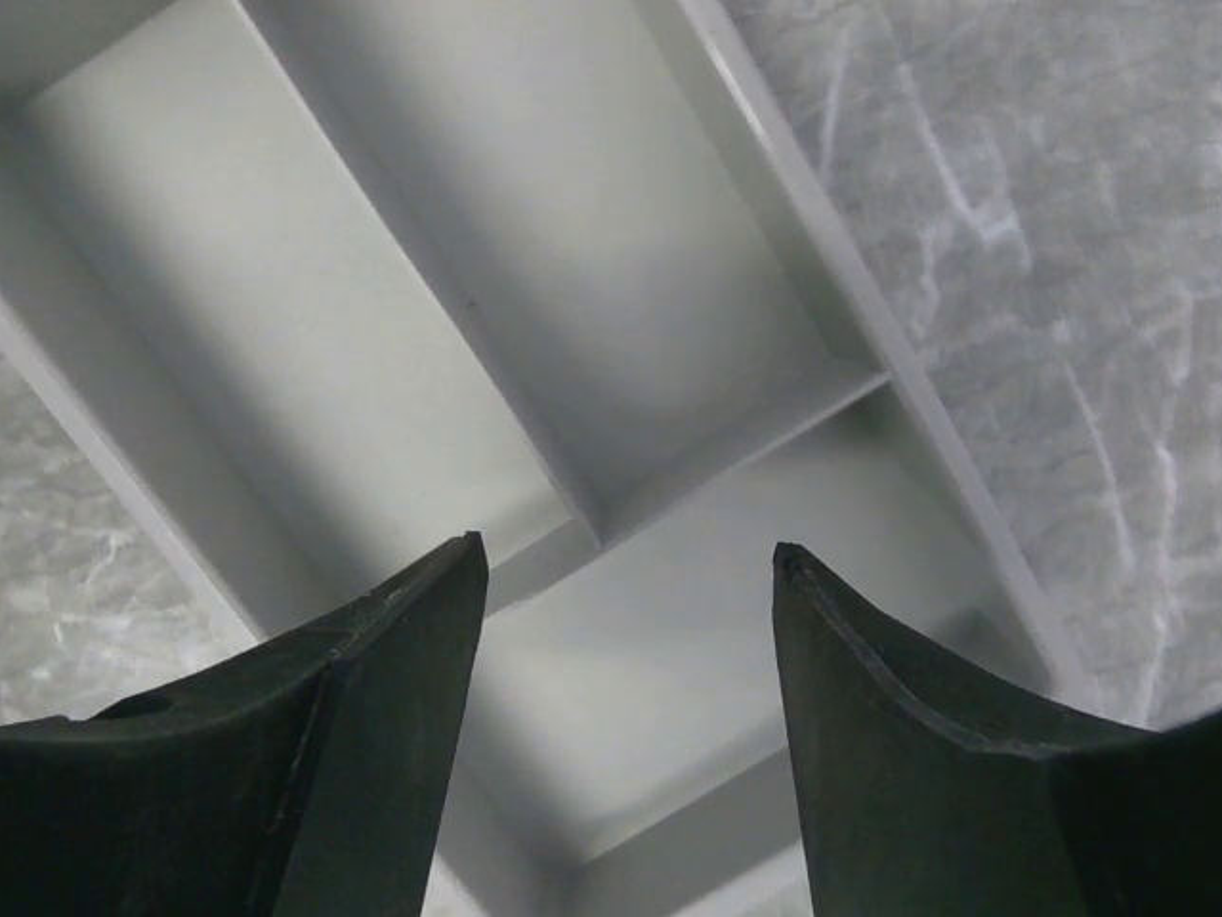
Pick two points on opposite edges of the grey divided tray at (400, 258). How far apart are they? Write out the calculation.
True size ≈ 14.4 cm
Edge pixels: (180, 570), (776, 109)
Size in pixels = √((776 - 180)² + (570 - 109)²) = 753 px
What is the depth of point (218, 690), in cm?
7.9
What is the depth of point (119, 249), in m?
0.179
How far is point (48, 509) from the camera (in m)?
0.190
